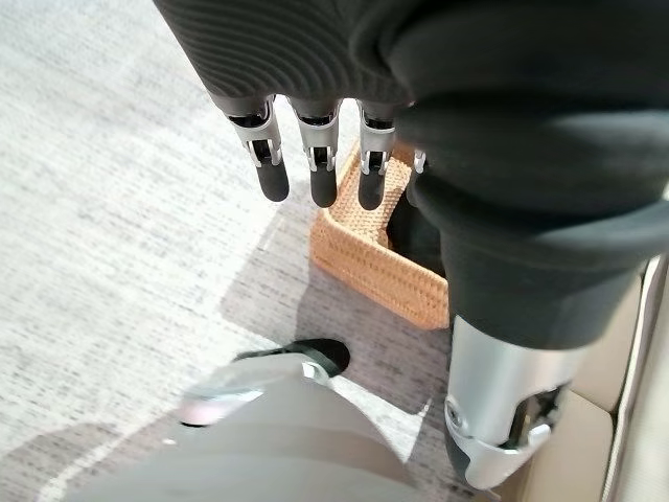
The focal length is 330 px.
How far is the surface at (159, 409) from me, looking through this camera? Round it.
The camera is 47 centimeters from the surface at (159, 409).
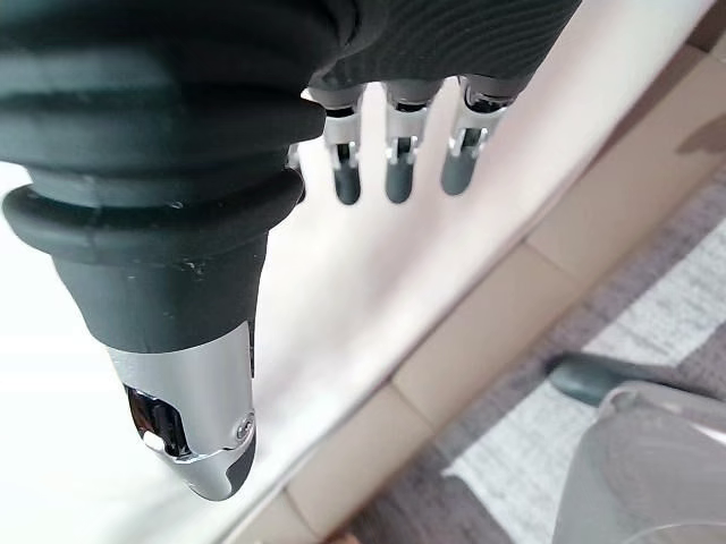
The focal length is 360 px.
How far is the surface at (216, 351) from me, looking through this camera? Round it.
The camera is 6 centimeters from the surface at (216, 351).
